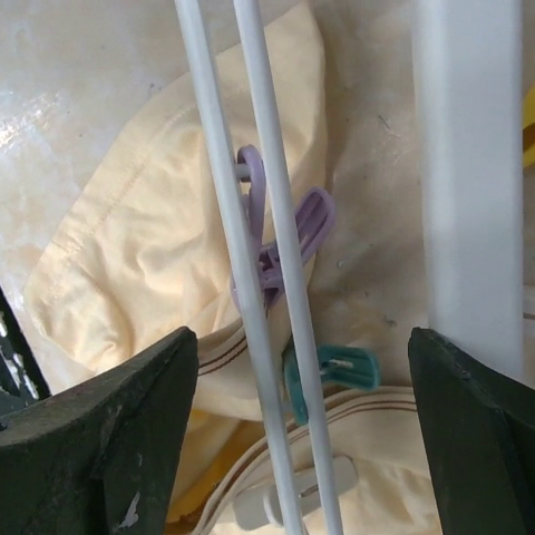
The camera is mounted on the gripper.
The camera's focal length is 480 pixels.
Q1. How far from the tips of my gripper is the purple clip at 317,205?
A) 4 centimetres
B) 2 centimetres
A1. A)

Q2. Is the gripper's aim off the small clip at 349,370 by no more than 2.3 centimetres?
A) Yes
B) No
A2. B)

Q3. In order to align with the white clip at 258,513, should the arm translate left or right?
A) right
B) left
A3. B)

